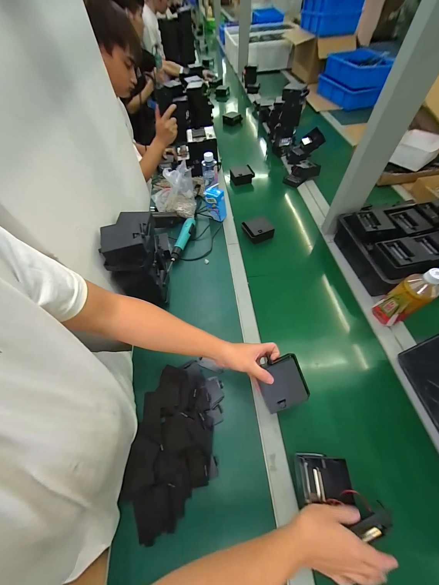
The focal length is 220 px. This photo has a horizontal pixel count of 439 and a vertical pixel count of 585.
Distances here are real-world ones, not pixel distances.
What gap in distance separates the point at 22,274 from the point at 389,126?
0.77m

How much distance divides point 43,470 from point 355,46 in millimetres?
2759

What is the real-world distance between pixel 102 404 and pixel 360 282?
29.74 inches

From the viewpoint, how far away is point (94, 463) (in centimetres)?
30.1

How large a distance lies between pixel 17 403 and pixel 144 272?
0.32m

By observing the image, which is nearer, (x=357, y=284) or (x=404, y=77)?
(x=404, y=77)

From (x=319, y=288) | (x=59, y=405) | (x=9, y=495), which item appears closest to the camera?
(x=9, y=495)

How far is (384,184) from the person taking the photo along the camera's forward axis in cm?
95.4

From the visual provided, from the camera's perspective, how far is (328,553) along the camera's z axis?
0.30 meters

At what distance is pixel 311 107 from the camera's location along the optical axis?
4.917 ft

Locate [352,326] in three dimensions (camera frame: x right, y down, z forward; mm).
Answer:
(465, 118, 761)

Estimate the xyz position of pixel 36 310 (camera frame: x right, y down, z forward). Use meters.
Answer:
(-0.197, 0.019, 0.234)

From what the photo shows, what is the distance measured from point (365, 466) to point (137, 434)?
65.4 centimetres

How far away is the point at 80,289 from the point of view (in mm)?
304

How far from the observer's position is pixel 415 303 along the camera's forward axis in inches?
19.51

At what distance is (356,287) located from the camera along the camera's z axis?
27.70 inches

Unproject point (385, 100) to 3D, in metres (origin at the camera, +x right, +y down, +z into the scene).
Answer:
(0.361, -0.417, 0.472)

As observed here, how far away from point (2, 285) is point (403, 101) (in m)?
0.78

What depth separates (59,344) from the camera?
0.26m

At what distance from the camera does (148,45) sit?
1754 mm

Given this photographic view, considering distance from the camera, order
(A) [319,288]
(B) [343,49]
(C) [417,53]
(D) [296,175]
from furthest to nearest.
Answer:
(B) [343,49] → (A) [319,288] → (D) [296,175] → (C) [417,53]

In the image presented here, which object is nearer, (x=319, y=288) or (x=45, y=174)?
(x=45, y=174)

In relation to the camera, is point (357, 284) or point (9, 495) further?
point (357, 284)
